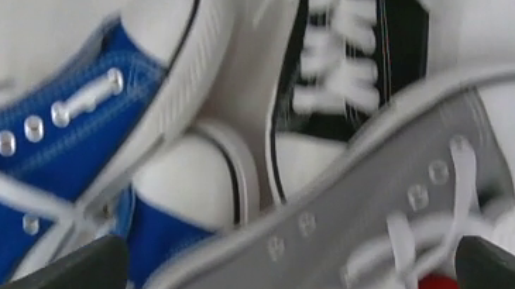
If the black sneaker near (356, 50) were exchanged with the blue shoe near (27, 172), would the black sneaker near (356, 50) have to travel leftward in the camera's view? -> yes
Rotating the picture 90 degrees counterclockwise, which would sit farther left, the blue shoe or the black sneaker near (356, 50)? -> the black sneaker
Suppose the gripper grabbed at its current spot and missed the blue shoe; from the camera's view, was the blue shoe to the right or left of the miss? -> left
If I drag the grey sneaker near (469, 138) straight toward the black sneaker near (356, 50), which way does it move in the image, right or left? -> left
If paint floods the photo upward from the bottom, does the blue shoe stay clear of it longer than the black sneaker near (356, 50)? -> no
